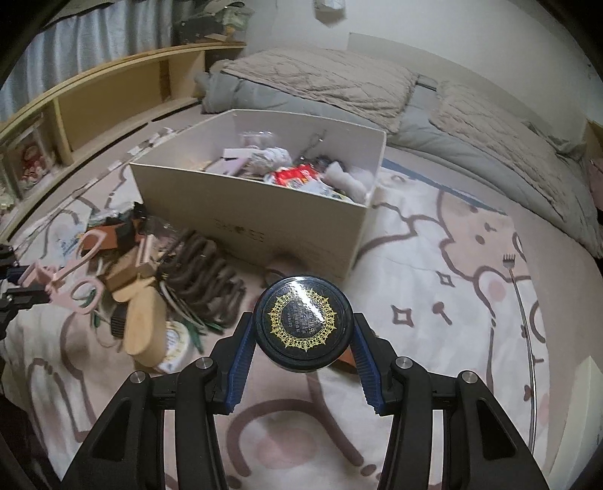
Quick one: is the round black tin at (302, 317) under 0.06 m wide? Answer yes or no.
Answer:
yes
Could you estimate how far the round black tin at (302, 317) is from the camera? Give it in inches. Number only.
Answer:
4
